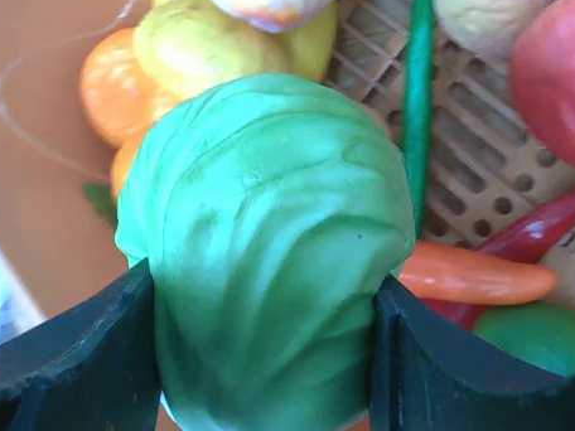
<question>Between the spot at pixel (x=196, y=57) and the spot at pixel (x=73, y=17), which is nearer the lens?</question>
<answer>the spot at pixel (x=196, y=57)</answer>
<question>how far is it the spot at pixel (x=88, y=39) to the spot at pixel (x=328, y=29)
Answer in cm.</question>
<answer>15.3 centimetres</answer>
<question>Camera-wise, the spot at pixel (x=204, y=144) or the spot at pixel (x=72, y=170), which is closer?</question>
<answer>the spot at pixel (x=204, y=144)</answer>
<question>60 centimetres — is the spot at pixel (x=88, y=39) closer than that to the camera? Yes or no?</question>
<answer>yes</answer>
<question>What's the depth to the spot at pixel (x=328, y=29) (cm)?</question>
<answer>29.6 centimetres</answer>
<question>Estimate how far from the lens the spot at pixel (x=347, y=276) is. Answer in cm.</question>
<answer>11.2 centimetres</answer>
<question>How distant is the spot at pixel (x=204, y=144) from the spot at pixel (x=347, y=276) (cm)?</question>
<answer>4.2 centimetres</answer>
